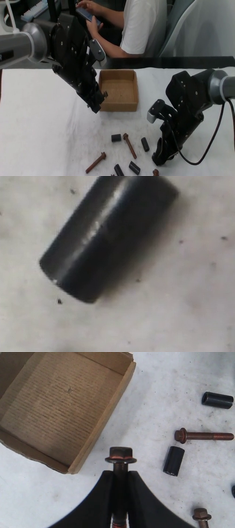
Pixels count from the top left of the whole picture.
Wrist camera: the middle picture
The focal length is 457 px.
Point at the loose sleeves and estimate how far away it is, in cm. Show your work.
Pixel: (109, 225)
Edge pixels: (77, 207), (136, 249)
Size in the image = sqrt((136 - 77)^2 + (249 - 207)^2) = 72 px
True size: about 1.7 cm
Distance = focal length * true size / size in the image = 457 * 1.7 / 72 = 10.8 cm
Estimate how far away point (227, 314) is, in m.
0.11
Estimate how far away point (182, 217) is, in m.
0.11
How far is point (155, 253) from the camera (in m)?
0.11
